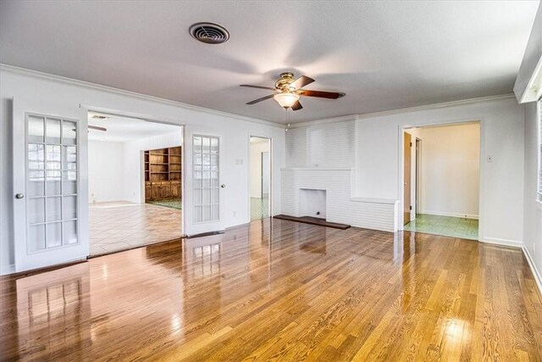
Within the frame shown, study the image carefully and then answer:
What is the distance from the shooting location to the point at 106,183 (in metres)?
10.9

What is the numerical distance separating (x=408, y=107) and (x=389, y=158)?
1.07 meters

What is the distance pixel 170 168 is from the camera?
1173cm

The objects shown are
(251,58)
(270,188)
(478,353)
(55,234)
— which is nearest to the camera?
(478,353)

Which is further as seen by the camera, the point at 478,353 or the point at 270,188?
the point at 270,188

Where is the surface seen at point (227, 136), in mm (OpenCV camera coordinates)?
(-971, -981, 6000)

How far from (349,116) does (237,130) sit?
256cm

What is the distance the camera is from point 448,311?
2.41 metres

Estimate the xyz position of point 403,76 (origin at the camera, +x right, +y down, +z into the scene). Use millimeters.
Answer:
(1763, -1386, 3584)

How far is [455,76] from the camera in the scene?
359 cm

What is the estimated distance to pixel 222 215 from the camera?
18.5 ft

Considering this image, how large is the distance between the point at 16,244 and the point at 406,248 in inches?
211

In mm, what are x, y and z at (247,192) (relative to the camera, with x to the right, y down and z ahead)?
(-559, 264, 6461)

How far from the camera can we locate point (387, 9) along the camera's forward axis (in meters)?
2.12

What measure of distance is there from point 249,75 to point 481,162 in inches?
166

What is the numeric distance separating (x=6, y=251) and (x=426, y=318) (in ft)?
15.5

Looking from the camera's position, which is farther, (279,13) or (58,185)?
(58,185)

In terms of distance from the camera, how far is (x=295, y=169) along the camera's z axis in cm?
714

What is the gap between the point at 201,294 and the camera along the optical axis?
2.75 metres

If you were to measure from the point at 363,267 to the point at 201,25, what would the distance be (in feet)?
10.7

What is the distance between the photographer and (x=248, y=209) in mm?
6488

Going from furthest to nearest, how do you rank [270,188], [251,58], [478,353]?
[270,188], [251,58], [478,353]

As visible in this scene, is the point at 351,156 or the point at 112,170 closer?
the point at 351,156
